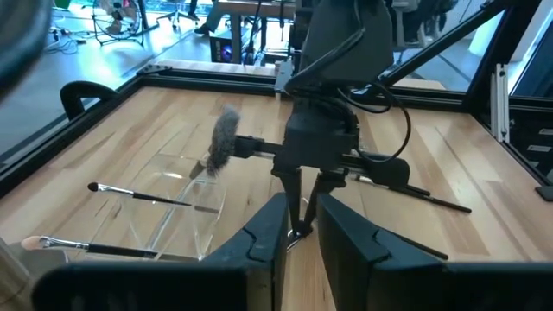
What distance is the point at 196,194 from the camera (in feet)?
1.18

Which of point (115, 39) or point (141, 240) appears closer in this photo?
point (141, 240)

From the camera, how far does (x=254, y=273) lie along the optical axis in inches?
1.48

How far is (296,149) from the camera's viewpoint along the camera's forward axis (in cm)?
23.4

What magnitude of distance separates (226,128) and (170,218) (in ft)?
0.49

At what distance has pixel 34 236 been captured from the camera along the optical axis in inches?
11.67

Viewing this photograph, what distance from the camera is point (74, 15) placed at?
11.514 ft

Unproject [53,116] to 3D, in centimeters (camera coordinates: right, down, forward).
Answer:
(-169.6, -31.7, 208.5)

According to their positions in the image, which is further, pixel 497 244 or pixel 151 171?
pixel 151 171

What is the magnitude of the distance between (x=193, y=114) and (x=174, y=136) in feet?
0.25

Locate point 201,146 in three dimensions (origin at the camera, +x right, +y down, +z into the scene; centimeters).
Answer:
(-12.2, -1.9, 44.5)

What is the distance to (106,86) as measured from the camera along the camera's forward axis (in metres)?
0.52

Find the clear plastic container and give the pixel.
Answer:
(176, 203)

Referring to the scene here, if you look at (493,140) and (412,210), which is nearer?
(412,210)

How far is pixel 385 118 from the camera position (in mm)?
549

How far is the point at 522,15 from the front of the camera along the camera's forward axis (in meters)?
0.47

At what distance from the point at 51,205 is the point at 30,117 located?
92.09 inches

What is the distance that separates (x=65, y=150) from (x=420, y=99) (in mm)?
655
